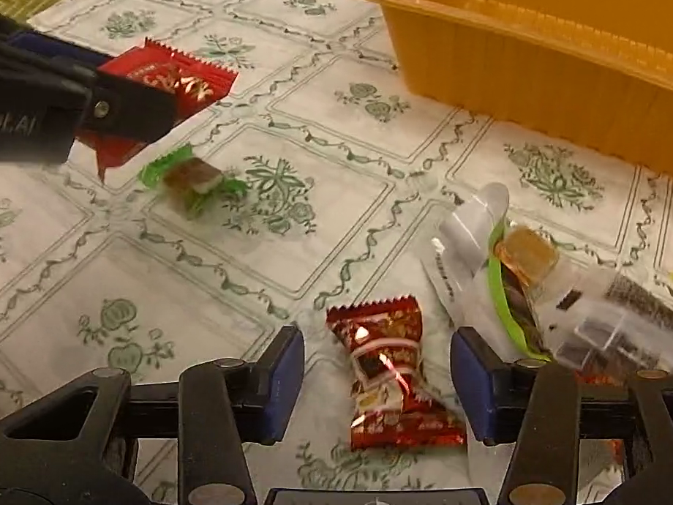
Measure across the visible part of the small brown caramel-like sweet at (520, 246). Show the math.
True size ≈ 2.3 cm
Edges: (506, 231), (548, 274)
Apparent size = √((548 - 506)² + (274 - 231)²) = 60 px
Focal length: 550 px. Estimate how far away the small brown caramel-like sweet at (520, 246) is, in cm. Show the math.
Depth = focal length × true size / apparent size = 550 × 2.3 / 60 = 21.1 cm
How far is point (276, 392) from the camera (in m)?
0.092
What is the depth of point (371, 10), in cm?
36.9
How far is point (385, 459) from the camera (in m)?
0.151
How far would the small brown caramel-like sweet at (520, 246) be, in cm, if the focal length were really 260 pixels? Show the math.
Depth = focal length × true size / apparent size = 260 × 2.3 / 60 = 10.0 cm
